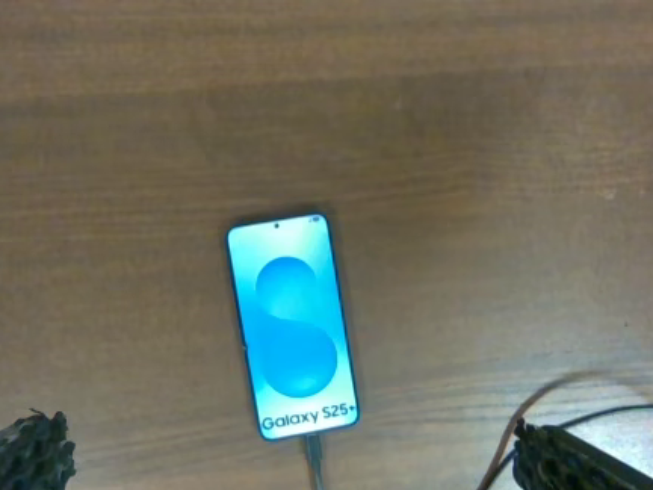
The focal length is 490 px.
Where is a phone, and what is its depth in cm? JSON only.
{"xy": [280, 250], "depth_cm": 35.3}
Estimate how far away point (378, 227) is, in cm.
36.9
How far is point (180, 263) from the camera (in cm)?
35.6
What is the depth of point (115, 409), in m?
0.355
